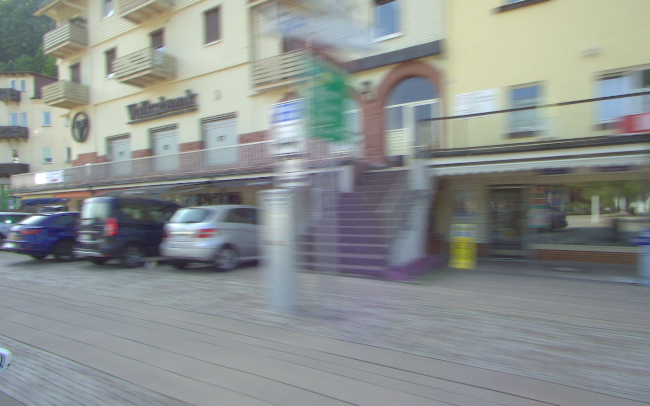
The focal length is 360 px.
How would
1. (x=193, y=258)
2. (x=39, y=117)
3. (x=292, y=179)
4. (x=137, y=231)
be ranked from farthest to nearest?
(x=39, y=117), (x=137, y=231), (x=193, y=258), (x=292, y=179)

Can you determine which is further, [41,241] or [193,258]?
[41,241]

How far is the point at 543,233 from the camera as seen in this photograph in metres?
10.7

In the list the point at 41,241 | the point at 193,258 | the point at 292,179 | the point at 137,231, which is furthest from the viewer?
the point at 41,241

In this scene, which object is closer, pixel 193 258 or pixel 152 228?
pixel 193 258

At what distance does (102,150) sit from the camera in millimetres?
22118

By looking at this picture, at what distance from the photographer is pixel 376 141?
13.1m

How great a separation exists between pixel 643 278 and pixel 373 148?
8213mm

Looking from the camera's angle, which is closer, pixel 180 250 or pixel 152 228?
pixel 180 250

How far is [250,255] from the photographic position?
30.3 ft

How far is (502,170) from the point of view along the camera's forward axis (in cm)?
875

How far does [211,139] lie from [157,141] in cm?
402

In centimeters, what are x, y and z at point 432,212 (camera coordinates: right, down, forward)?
(364, 33, 1227)

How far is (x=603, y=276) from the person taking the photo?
8.35 m

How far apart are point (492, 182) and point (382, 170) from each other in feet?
11.1

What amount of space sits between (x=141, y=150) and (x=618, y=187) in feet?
69.1

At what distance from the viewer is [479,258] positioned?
11.2 metres

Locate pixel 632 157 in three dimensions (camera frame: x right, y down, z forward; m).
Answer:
(6.47, -0.92, 7.54)

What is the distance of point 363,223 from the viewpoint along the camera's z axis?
29.1 ft

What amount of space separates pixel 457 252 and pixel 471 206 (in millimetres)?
2404

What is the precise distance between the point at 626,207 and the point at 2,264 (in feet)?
55.8

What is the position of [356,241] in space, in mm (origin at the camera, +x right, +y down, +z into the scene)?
(714, 857, 8274)

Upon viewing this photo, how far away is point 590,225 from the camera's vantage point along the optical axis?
1013 centimetres
